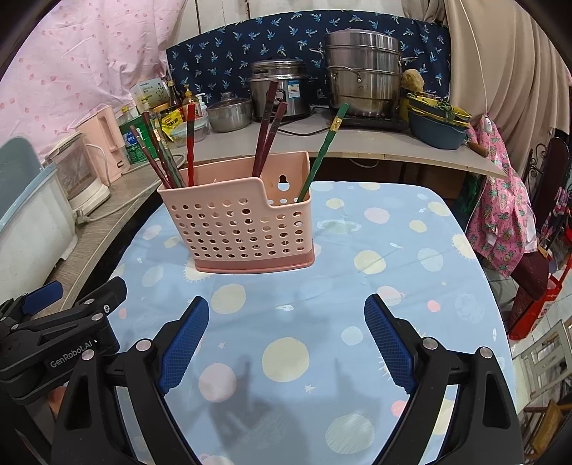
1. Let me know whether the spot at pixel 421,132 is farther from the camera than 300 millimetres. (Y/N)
Y
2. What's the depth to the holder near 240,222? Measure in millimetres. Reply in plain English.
From the viewpoint of this photo, the holder near 240,222 is 256 millimetres away.
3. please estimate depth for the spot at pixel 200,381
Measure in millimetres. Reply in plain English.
The spot at pixel 200,381 is at a depth of 203 millimetres.
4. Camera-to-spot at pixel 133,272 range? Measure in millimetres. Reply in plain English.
The z-distance from the camera to the spot at pixel 133,272 is 333 millimetres.
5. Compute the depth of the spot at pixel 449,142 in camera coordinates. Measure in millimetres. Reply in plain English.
From where the picture was taken, the spot at pixel 449,142 is about 525 millimetres away.
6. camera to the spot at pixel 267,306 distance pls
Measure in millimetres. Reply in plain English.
In camera coordinates, the spot at pixel 267,306 has a depth of 269 millimetres.
